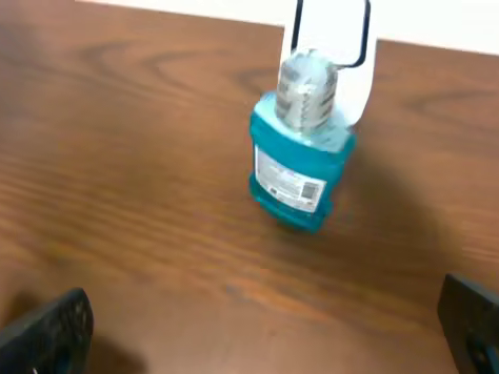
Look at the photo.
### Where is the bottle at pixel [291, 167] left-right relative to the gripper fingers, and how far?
Right: 2.1 cm.

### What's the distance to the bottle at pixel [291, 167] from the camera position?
22.0 cm.

